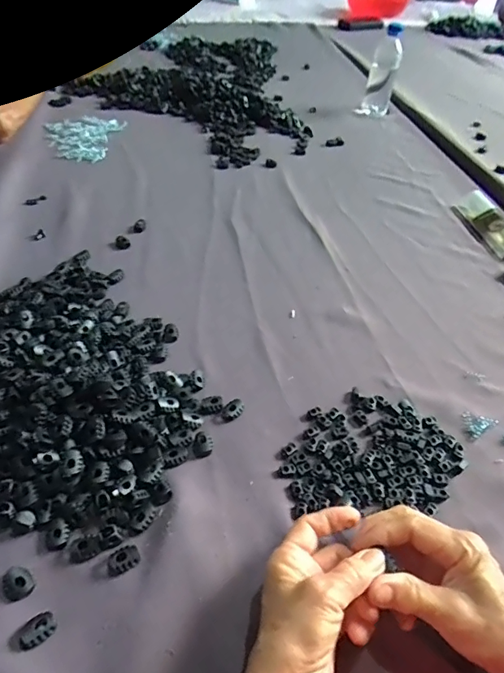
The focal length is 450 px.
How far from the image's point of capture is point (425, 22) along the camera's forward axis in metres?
1.848

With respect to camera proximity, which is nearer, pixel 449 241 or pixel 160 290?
pixel 160 290

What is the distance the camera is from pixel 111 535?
1.110 ft

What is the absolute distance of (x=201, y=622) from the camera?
0.312 m

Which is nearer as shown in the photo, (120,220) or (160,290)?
(160,290)

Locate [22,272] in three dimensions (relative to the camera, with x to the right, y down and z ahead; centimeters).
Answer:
(-29.7, -8.2, 58.0)

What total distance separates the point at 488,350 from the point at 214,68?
3.665ft

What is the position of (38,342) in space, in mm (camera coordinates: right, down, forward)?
(-222, 6, 466)

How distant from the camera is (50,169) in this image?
793 mm

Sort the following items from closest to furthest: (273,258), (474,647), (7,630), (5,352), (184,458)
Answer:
(474,647) < (7,630) < (184,458) < (5,352) < (273,258)

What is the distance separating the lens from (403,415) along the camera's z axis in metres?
0.446

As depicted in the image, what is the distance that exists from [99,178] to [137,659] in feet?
2.353

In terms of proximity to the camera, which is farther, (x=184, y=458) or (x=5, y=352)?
(x=5, y=352)

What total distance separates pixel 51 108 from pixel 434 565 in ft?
3.646

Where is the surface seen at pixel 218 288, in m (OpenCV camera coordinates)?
(-0.043, -0.062, 0.580)

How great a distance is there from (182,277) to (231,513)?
12.74 inches

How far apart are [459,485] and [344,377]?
0.150 metres

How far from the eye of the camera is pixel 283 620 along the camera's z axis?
0.854 feet

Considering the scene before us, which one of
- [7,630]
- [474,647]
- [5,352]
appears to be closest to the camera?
[474,647]

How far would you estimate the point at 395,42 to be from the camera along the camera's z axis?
3.206ft

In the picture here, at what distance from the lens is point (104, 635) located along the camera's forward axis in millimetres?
302

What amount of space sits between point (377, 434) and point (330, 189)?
1.646 feet

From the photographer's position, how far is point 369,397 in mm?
462
